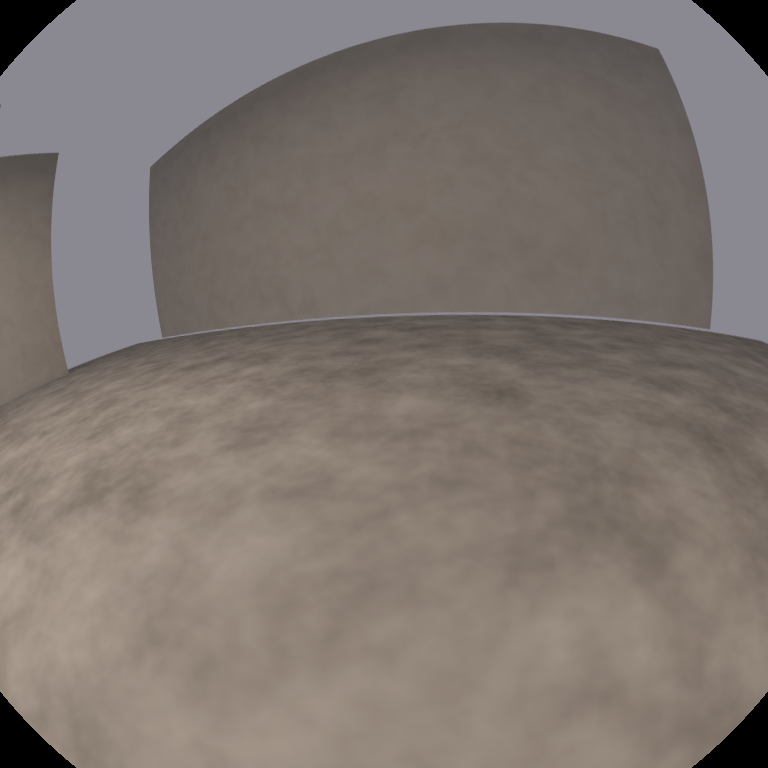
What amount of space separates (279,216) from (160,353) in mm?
2487

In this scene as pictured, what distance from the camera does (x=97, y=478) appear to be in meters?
0.579

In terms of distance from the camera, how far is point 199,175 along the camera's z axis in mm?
3769

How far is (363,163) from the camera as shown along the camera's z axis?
3006 mm

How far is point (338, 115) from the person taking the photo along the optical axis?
110.58 inches

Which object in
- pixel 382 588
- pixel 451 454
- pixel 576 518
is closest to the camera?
pixel 382 588

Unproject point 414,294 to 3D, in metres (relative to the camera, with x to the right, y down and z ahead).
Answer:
(0.365, -1.072, 3.432)

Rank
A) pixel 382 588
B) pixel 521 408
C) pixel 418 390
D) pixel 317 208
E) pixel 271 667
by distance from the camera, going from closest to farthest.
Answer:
1. pixel 271 667
2. pixel 382 588
3. pixel 521 408
4. pixel 418 390
5. pixel 317 208

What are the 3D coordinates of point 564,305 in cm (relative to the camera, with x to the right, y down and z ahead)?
(205.5, -89.4, 286.6)

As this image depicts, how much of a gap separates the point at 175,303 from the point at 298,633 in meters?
6.622

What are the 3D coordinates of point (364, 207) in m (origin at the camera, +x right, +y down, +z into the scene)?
(-0.242, -2.187, 3.226)

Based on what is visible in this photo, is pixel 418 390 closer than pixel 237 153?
Yes

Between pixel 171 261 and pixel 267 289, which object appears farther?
pixel 171 261

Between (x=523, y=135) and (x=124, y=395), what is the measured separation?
4.468 meters

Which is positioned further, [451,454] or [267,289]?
[267,289]

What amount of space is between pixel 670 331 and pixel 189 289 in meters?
7.287

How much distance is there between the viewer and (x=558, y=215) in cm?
252.9

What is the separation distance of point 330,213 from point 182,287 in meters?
3.596

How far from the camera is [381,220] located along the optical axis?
3.226 metres

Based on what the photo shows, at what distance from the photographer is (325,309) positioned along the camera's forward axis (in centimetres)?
389.0

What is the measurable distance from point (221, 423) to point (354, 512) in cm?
67.1

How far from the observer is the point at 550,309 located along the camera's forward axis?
2943mm

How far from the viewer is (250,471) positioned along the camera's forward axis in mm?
657
